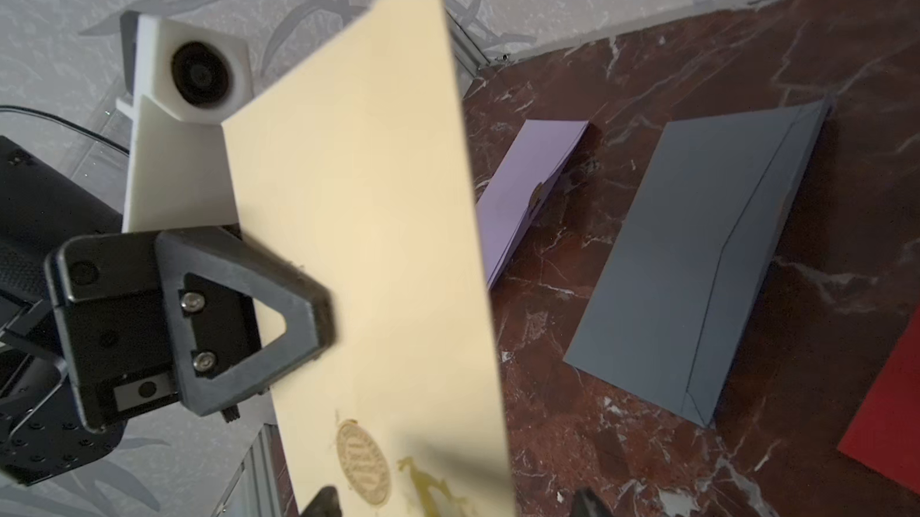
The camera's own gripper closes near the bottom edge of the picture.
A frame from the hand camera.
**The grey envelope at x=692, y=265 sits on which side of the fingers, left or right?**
right

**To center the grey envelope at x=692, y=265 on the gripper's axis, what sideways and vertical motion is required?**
0.172 m right, then 0.031 m down

